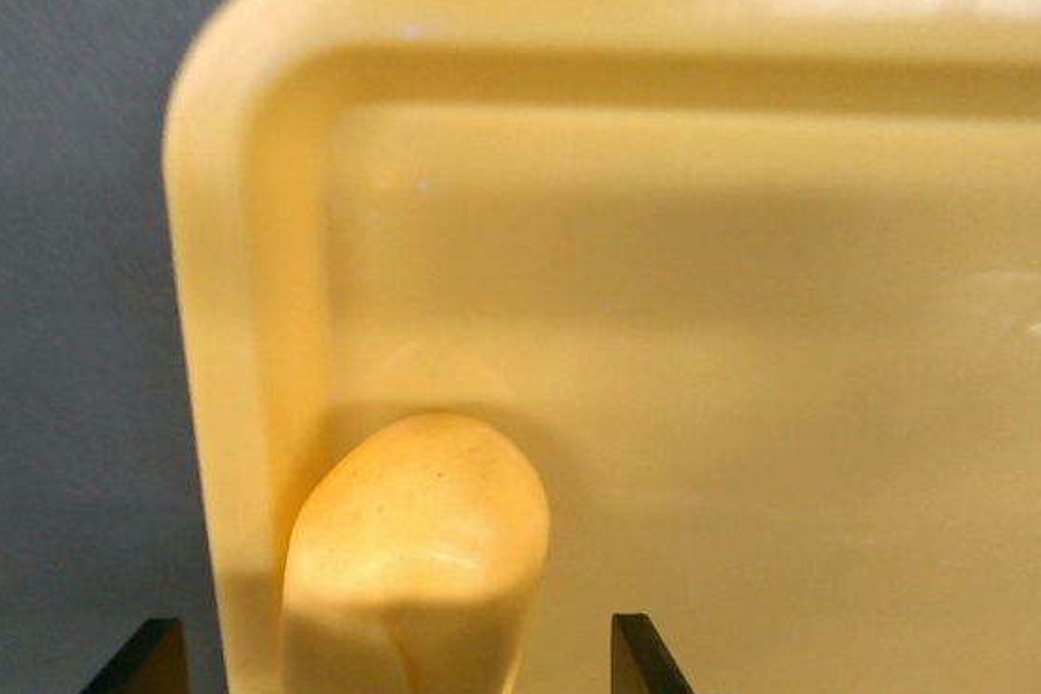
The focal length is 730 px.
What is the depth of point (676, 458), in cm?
19.0
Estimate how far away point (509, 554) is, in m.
0.155
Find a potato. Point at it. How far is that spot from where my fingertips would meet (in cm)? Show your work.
Where the fingertips would meet: at (401, 663), depth ≈ 16.4 cm
Potato: at (413, 627), depth ≈ 14.8 cm
Ahead = object depth − fingertip depth = 14.8 − 16.4 = -1.6 cm
Right of the fingertips ≈ 0.4 cm
Down from the fingertips ≈ -1.4 cm
Distance = √(ahead² + right² + down²) = √((-1.6)² + 0.4² + (-1.4)²) = 2.2 cm
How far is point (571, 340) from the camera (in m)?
0.177
